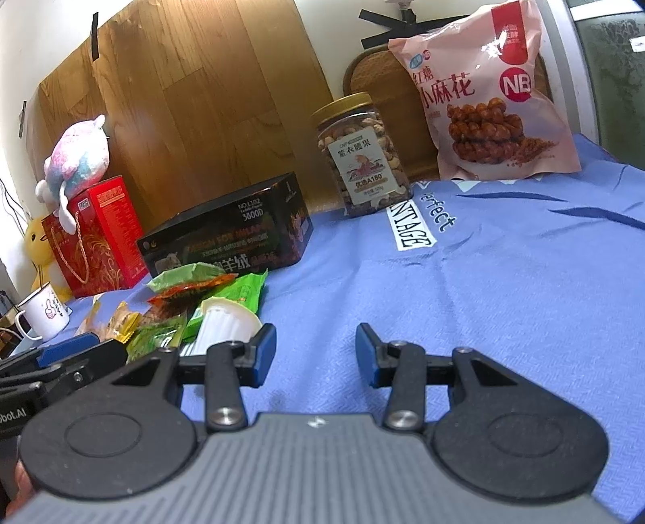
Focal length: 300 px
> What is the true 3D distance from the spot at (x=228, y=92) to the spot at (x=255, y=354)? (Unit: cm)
Approximately 46.7 cm.
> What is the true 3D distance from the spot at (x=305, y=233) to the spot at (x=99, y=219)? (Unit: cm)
Approximately 36.3 cm.
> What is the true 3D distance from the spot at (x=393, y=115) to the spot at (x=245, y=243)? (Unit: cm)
Approximately 30.1 cm.
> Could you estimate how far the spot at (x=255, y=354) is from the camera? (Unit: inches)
It's about 3.9 in away.
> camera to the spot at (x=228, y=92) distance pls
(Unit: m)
Approximately 0.424 m.
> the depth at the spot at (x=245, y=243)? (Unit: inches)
About 12.5 in from the camera.
